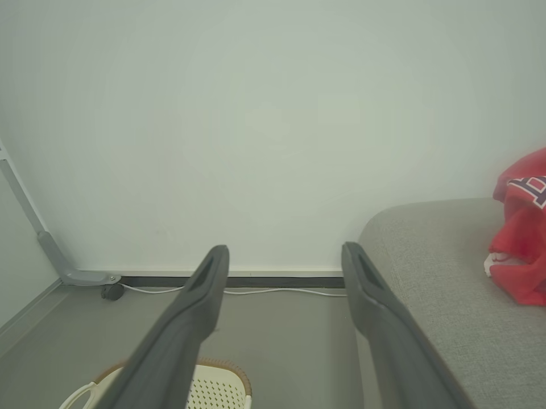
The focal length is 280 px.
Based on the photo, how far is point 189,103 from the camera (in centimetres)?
69.5

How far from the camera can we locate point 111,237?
91.8 cm

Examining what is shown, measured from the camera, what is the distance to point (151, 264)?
0.948 metres

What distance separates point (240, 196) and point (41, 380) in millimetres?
693

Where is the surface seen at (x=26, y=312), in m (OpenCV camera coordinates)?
(-0.757, 0.329, 0.830)

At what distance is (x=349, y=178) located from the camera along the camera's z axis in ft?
2.361

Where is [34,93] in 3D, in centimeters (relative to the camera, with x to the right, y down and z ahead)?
(-60.8, -28.4, 73.2)

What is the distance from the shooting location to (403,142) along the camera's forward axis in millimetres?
661

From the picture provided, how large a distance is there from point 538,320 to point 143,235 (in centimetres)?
93.4

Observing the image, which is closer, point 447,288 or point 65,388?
point 447,288

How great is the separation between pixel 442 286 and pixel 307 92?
1.607 ft

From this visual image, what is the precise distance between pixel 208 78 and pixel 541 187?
2.081 ft

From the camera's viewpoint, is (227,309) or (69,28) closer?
(69,28)

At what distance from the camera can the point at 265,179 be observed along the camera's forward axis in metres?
0.754

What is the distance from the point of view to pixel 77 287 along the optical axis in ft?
3.335

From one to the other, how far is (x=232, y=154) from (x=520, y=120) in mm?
663

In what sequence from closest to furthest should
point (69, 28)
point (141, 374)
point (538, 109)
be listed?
point (141, 374) < point (538, 109) < point (69, 28)

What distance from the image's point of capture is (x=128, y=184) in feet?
2.684

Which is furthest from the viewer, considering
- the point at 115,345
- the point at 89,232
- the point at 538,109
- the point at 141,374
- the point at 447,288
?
the point at 89,232

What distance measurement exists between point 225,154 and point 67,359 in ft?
2.286

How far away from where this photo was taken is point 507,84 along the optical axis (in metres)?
0.574

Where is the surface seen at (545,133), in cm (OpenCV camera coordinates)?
(60.9, -16.0, 59.9)

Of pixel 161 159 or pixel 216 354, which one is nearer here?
pixel 216 354
